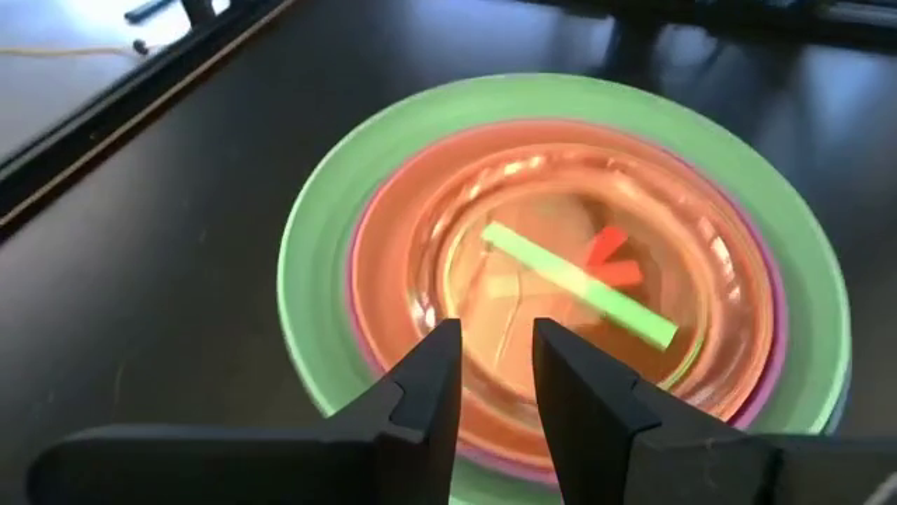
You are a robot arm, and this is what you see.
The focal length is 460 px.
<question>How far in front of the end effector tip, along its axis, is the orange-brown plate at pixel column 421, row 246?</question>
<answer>0.105 meters</answer>
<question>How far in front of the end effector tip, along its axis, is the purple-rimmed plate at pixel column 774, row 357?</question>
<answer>0.050 meters</answer>
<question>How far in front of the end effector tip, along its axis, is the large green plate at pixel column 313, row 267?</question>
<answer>0.096 meters</answer>
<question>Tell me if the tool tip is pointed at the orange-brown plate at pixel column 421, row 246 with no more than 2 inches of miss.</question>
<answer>Yes</answer>
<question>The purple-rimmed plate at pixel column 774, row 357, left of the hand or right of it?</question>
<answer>Right</answer>
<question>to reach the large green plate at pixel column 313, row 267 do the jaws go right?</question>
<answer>No</answer>
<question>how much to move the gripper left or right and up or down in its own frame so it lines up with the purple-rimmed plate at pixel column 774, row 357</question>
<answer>Right by 0.111 meters and down by 0.038 meters</answer>
